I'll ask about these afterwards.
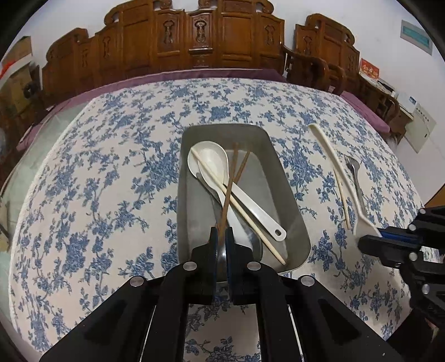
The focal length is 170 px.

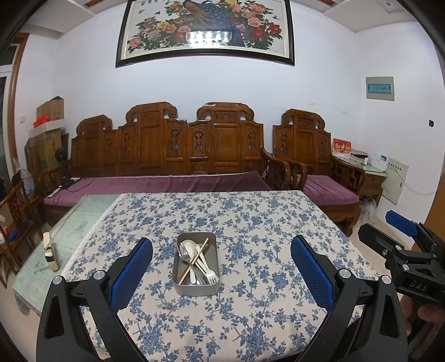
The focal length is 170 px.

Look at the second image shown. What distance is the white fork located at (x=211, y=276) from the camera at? 15.8 in.
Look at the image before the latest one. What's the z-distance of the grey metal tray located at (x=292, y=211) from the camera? 7.2 in.
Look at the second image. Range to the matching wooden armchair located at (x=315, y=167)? 63.6 in.
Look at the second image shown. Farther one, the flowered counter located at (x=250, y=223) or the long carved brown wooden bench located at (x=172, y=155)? The long carved brown wooden bench.
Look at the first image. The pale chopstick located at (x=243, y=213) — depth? 7.8 in.
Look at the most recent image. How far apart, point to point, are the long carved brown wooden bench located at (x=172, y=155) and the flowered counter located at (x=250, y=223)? 42.7 in.
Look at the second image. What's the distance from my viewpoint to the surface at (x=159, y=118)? 56.9 in.
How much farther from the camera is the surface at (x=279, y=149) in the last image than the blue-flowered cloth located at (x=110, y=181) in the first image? 53.1 in.
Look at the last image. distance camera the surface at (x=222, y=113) 58.6 in.
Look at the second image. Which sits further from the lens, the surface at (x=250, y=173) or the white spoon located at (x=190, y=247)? The surface at (x=250, y=173).
